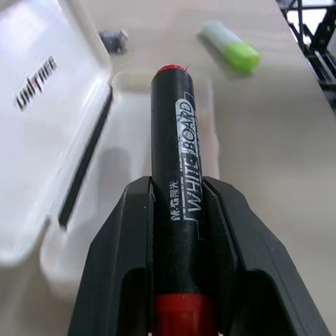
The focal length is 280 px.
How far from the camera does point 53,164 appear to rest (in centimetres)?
13.9

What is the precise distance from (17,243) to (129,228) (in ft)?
0.239

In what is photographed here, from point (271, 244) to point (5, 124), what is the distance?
110mm

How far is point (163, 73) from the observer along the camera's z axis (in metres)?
0.124

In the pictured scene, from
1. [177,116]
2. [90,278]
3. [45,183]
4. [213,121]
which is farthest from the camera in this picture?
[213,121]

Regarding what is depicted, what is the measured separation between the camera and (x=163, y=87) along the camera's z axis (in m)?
0.117

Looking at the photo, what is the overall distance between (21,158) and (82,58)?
89mm

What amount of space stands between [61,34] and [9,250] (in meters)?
0.122

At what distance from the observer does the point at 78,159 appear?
152mm

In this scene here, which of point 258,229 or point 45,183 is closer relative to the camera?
point 258,229

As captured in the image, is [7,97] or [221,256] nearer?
[221,256]

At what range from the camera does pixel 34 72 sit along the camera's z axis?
133 mm

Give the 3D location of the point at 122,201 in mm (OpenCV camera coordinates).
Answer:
(-12, 9, 75)

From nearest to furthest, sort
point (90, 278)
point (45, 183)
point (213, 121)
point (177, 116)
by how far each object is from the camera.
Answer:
point (90, 278)
point (177, 116)
point (45, 183)
point (213, 121)

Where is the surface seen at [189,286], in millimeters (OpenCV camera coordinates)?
(5, 29, 67)

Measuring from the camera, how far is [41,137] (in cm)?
13.3

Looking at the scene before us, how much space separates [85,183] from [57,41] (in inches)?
3.25

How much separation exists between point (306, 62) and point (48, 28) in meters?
0.266

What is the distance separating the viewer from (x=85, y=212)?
0.150 meters

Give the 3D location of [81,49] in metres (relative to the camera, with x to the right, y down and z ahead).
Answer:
(-0.057, -0.077, 0.177)

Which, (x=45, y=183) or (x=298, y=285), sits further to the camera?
(x=45, y=183)

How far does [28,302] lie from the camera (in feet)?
0.395

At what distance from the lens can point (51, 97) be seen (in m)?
0.144
